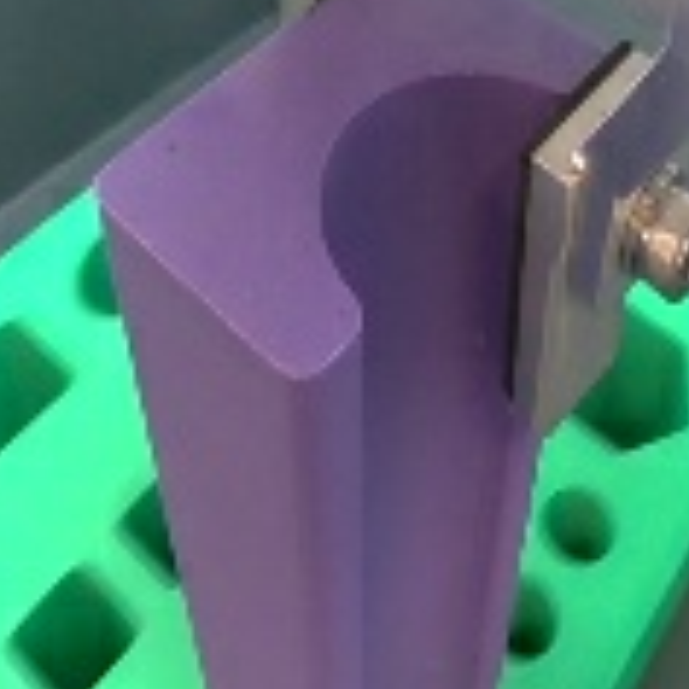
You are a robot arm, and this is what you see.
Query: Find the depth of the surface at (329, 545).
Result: 11.8 cm.
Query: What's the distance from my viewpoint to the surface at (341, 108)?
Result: 12.1 cm.
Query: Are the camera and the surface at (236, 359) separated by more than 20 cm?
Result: No.
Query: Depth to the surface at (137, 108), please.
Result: 46.4 cm.
